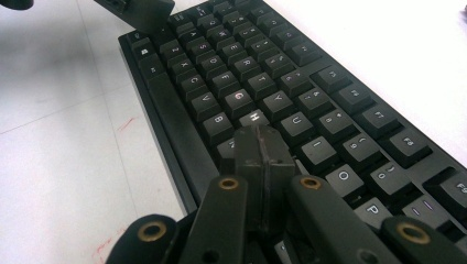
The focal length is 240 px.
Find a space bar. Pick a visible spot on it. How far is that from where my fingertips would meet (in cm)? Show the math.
Where the fingertips would meet: at (252, 145), depth ~ 11.2 cm
Space bar: at (193, 156), depth ~ 13.1 cm
Ahead = object depth - fingertip depth = 13.1 - 11.2 = 1.9 cm
Right of the fingertips ~ -3.1 cm
Down from the fingertips ~ 0.7 cm
Distance = sqrt(ahead**2 + right**2 + down**2) = sqrt(1.9**2 + (-3.1)**2 + 0.7**2) = 3.7 cm
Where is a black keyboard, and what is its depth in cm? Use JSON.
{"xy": [230, 72], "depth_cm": 16.0}
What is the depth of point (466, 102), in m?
0.157
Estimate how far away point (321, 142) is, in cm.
12.5
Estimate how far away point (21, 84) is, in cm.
20.1
